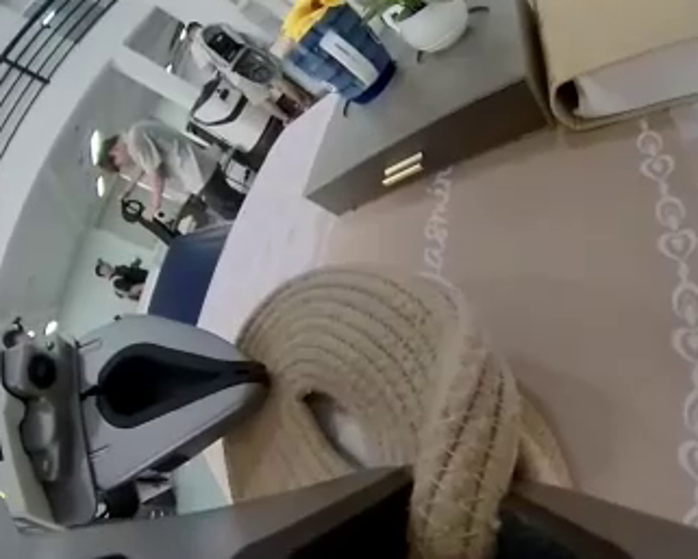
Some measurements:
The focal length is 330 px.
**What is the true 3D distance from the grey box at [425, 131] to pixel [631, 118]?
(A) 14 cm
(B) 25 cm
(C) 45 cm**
A

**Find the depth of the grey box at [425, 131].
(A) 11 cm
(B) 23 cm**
B

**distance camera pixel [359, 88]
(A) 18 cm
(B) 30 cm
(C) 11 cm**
B

